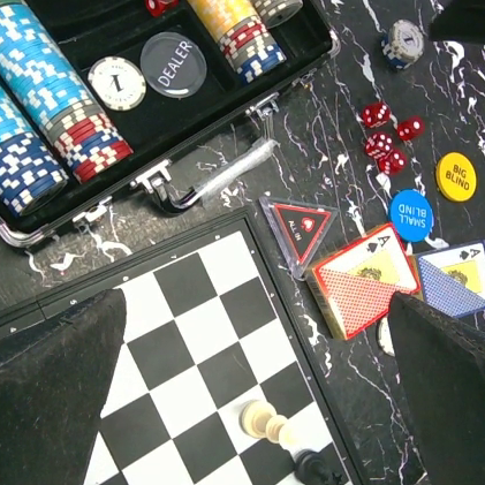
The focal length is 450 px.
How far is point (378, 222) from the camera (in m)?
0.415
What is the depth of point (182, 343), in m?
0.309
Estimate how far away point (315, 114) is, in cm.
40.0
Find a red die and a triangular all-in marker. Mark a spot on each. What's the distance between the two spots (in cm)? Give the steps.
Red die: at (377, 114), depth: about 40.6 cm
Triangular all-in marker: at (300, 224), depth: about 37.1 cm
Difference in the image plane: about 12.4 cm
Depth difference = 40.6 - 37.1 = 3.5 cm
Straight-line distance = sqrt(difference in the image plane^2 + depth difference^2) = sqrt(12.4^2 + 3.5^2) = 12.9 cm
